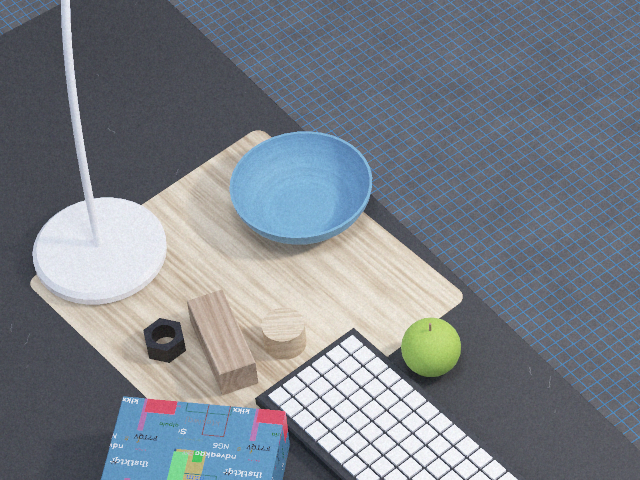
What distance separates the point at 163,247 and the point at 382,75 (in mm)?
1158

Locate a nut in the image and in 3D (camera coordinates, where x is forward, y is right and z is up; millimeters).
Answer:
(160, 332), at (2229, -163, -95)

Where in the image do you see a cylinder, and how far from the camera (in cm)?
(284, 333), 219.1 cm

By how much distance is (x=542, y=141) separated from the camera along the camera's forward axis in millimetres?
3281

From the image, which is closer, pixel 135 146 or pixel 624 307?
pixel 135 146

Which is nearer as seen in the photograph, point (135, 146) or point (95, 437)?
point (95, 437)

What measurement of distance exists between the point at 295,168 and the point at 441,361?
12.91 inches

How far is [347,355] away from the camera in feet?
7.170

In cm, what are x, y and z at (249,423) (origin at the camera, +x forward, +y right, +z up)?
(208.9, -6.8, -17.6)

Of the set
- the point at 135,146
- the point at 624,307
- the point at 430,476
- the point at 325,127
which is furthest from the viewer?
the point at 325,127

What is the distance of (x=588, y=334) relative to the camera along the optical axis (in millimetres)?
3037

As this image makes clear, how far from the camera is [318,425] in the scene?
213.1 cm

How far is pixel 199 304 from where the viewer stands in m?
2.215

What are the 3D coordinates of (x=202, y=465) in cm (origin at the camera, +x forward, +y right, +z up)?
(206.0, -11.1, -21.4)

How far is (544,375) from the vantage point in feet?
7.134

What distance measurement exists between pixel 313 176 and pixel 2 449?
46.1 cm

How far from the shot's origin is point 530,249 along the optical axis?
3.144m

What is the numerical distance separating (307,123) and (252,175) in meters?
0.998

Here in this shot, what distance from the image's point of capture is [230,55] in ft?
11.300
